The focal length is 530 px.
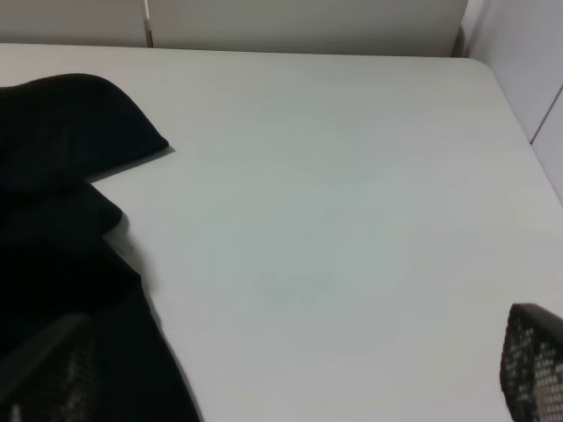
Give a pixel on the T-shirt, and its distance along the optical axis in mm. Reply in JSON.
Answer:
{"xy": [52, 221], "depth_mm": 457}

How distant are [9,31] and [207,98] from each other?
0.279 meters

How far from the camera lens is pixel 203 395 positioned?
0.377 meters

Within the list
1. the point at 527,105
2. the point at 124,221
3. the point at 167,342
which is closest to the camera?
the point at 167,342

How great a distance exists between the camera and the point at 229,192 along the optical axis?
0.510 m

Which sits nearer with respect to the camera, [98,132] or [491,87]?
[98,132]

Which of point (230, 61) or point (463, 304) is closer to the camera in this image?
point (463, 304)

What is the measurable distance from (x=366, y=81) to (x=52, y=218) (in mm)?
389

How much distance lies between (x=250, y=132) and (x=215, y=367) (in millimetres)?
269

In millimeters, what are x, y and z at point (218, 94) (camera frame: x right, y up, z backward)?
(-74, 134, -614)

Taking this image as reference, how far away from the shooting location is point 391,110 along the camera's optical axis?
2.016 ft

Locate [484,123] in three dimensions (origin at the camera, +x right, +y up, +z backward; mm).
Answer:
(226, 100, -608)

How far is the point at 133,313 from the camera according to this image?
1.336 feet

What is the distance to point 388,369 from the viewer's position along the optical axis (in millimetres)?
399

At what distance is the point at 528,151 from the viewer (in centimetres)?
58.0

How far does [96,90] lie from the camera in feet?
1.810

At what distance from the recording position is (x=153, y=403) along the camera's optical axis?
0.363m

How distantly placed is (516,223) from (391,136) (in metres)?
0.157
